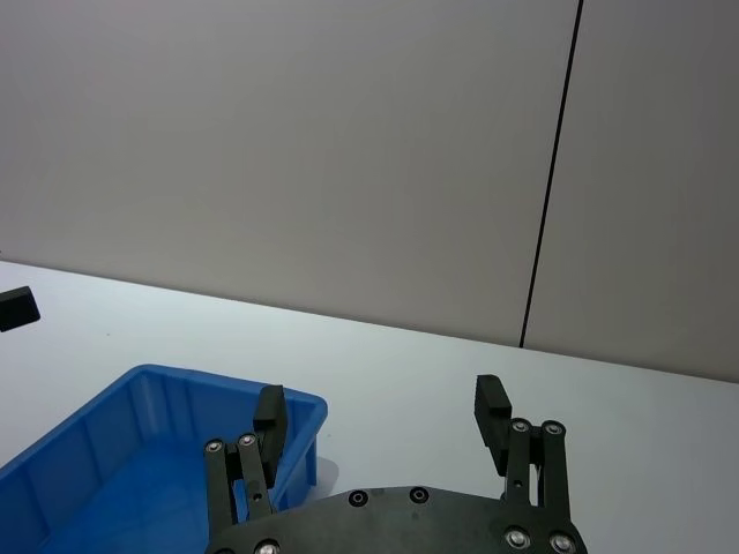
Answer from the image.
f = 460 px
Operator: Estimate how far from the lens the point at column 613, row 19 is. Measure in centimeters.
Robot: Approximately 42 cm.
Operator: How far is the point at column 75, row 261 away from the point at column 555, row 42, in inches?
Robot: Approximately 29 in.
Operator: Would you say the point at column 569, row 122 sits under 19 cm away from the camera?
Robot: No.
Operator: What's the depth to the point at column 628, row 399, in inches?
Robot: Approximately 18 in.
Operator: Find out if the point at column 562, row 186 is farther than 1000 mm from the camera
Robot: No.
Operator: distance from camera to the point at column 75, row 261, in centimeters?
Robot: Approximately 72 cm.
